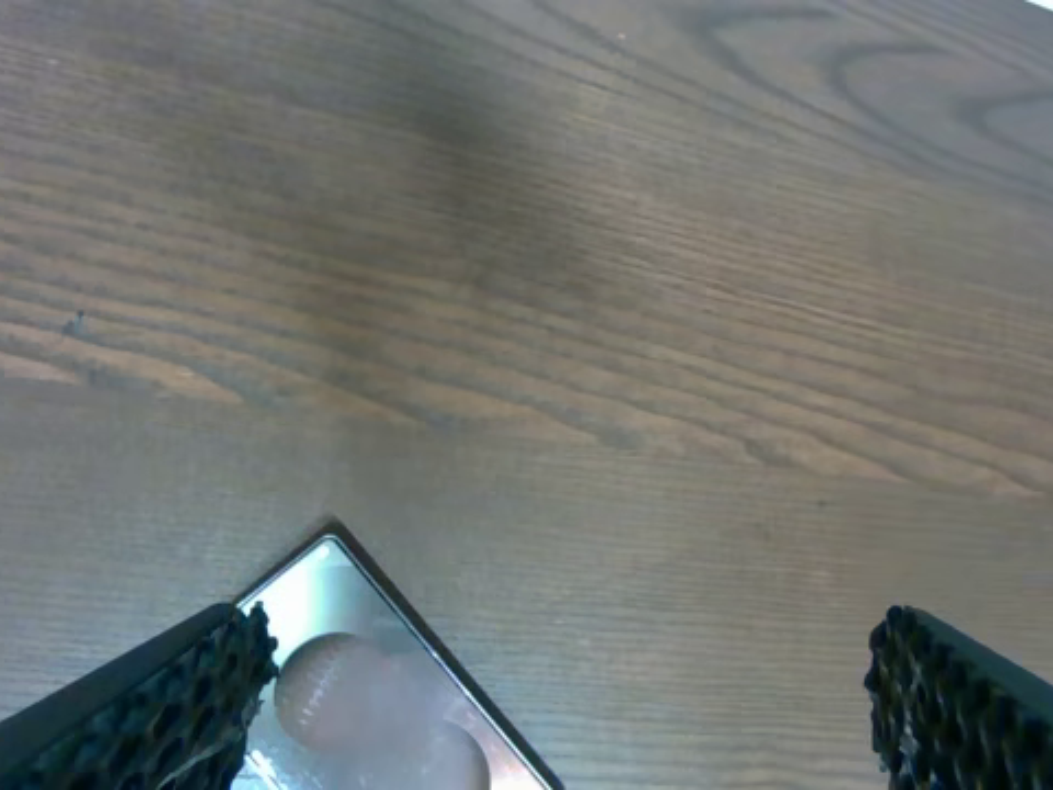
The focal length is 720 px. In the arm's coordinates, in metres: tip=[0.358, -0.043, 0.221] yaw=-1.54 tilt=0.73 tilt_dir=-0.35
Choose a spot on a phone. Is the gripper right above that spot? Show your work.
Phone: at (378, 720)
Where the gripper would land: (399, 577)
Gap right in the image ≈ -0.006 m
Gap up in the image ≈ -0.058 m
Image right, in the arm's axes = (cos(yaw), sin(yaw)) = (cos(-1.54), sin(-1.54)) = (0.031, -1.000)
Image up, in the arm's axes = (-sin(yaw), cos(yaw)) = (1.000, 0.031)
Move = gap right · image right + gap up · image up = -0.006 · (0.031, -1.000) + (-0.058) · (1.000, 0.031) = (-0.058, 0.004) m
New position = tip + move = (0.358, -0.043) + (-0.058, 0.004) = (0.300, -0.039) m
Distance to move = √((-0.058)² + 0.004²) = 0.058 m
Lined up (within 0.02 m)? 0.058 ≥ 0.02, so no
